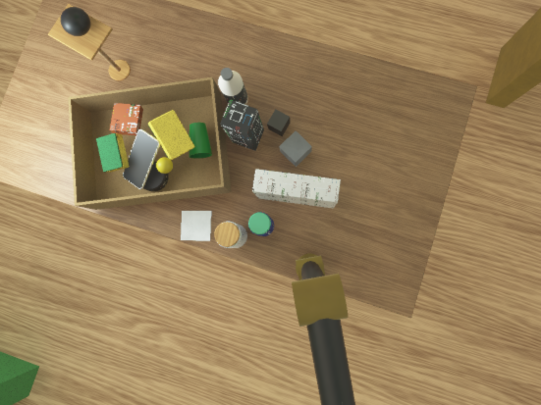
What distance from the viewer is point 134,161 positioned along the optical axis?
121.6 centimetres

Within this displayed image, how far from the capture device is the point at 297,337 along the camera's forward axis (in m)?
1.97

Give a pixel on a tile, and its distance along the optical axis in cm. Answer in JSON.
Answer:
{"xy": [195, 226], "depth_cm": 125.7}

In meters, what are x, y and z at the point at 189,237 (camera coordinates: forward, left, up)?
(1.255, 0.228, -0.100)

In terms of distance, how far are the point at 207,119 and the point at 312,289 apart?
0.84 metres

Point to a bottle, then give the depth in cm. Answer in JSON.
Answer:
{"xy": [233, 86], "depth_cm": 114.3}

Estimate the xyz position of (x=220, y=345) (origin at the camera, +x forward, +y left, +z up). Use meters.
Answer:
(1.994, 0.224, -0.642)

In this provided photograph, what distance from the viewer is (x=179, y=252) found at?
2.05 metres

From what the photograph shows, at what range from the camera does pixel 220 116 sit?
4.051ft

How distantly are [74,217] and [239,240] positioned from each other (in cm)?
130.4

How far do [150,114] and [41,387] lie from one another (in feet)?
4.88

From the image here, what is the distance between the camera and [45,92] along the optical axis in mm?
1341

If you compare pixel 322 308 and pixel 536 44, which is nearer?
pixel 322 308

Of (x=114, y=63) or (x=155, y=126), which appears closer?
(x=155, y=126)

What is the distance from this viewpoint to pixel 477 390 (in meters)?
1.89

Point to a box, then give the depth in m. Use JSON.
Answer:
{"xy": [243, 125], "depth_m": 1.085}

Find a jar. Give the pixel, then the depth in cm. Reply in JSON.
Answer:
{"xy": [261, 224], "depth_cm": 113.2}

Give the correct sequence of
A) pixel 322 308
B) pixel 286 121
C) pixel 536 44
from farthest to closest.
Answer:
pixel 536 44 → pixel 286 121 → pixel 322 308

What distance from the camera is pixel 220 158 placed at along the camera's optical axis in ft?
3.79

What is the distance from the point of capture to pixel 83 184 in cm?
122.2

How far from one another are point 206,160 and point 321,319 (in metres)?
0.80
